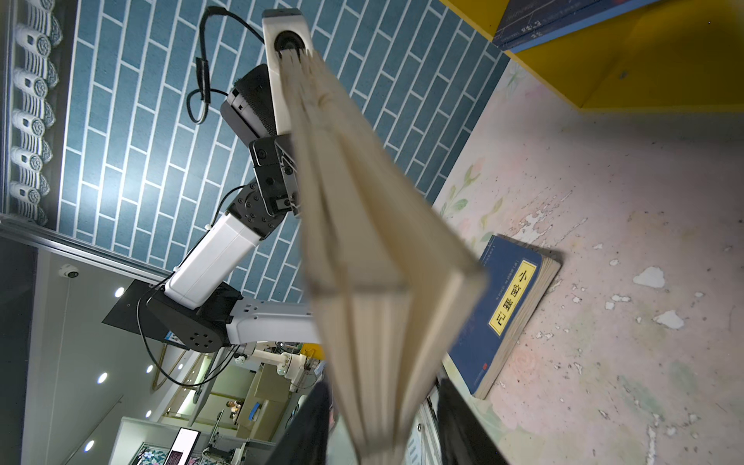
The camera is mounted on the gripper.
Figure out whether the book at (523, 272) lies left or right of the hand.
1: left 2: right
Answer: 2
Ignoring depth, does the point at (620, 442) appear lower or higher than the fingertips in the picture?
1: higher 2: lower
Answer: 2
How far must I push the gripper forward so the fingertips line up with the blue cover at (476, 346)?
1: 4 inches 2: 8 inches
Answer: 2
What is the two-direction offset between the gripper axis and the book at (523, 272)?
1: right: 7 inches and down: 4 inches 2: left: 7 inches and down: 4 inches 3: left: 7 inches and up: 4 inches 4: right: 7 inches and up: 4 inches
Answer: 1
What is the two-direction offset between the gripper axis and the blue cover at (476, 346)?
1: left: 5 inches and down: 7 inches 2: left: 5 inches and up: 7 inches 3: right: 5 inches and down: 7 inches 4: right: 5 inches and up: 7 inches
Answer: 3
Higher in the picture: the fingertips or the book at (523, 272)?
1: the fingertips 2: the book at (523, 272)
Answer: 2
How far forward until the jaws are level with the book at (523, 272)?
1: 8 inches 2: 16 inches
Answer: 1
